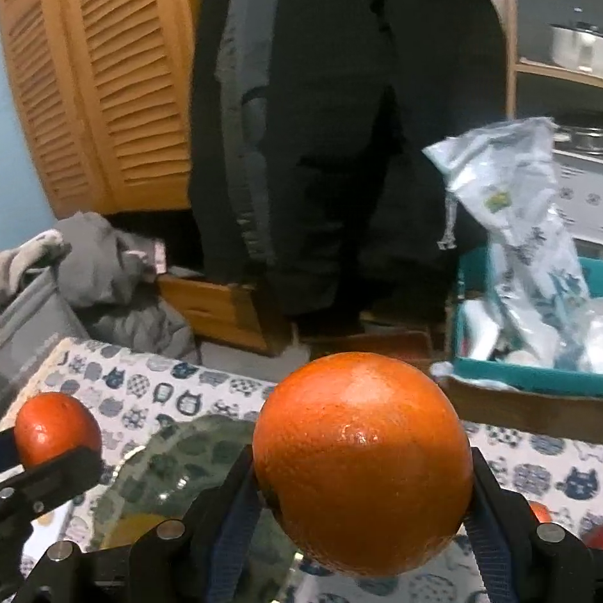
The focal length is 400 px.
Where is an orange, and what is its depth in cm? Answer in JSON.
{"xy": [360, 445], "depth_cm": 8.2}
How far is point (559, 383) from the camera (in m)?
0.481
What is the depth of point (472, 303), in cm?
62.0
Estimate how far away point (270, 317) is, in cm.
95.5
